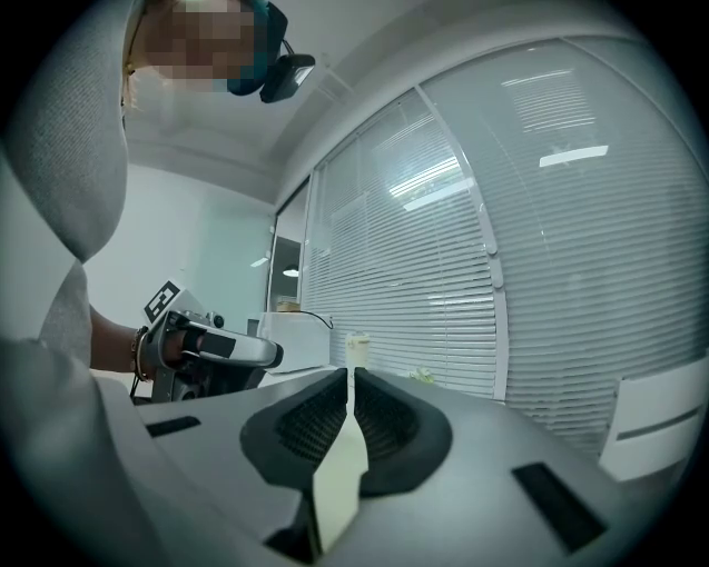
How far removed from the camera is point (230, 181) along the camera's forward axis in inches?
64.11

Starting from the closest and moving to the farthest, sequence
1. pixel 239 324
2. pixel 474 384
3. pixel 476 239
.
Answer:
pixel 474 384 → pixel 476 239 → pixel 239 324

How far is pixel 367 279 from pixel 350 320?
0.220m

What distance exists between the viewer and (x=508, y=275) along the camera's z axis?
376mm

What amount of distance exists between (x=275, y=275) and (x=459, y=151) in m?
1.944

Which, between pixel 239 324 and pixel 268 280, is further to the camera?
pixel 268 280

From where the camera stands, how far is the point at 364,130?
3.290ft

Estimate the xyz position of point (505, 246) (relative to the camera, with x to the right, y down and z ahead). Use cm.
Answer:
(44.6, -10.8, 38.7)

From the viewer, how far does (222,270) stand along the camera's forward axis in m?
1.454

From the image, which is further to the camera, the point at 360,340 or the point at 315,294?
the point at 315,294

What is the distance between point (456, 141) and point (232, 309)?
2110mm

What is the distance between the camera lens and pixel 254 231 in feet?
5.796

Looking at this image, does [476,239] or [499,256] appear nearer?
[499,256]

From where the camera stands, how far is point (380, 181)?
81.3cm

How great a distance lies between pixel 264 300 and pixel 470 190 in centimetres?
195.9

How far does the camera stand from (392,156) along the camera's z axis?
77.2cm

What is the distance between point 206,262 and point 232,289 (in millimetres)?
383

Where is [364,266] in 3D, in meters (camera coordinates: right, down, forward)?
(0.048, -0.084, 0.803)

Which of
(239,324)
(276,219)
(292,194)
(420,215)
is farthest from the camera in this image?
(276,219)

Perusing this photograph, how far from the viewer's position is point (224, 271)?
1.469 meters

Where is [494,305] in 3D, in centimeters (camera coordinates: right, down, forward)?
(40.3, 6.4, 39.8)

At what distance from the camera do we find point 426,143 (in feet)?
2.042

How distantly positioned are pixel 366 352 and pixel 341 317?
0.330 meters
